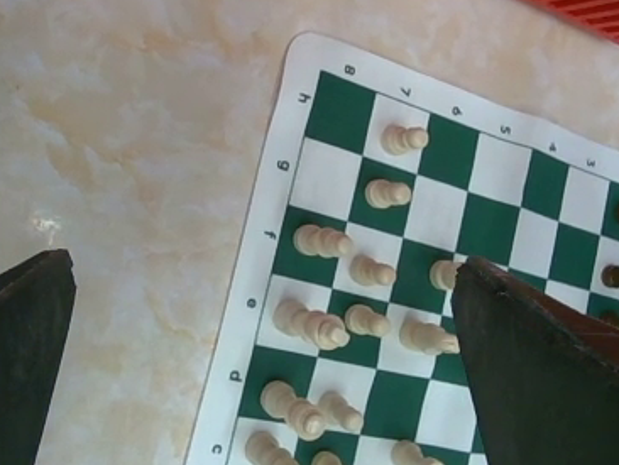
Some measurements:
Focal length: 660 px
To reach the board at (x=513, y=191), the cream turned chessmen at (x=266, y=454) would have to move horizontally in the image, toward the right.
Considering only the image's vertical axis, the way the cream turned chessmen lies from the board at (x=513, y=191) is down.
